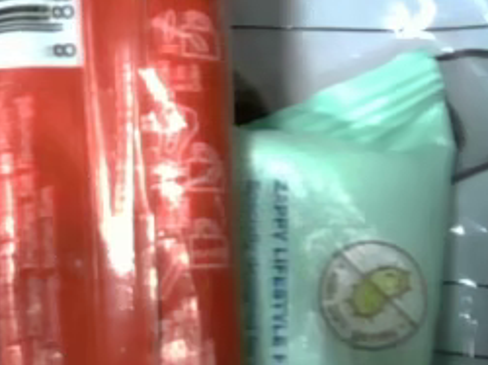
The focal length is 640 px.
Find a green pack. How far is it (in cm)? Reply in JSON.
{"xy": [350, 155], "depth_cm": 7.4}
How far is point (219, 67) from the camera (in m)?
0.072
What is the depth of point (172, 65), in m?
0.070
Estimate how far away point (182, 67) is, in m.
0.070
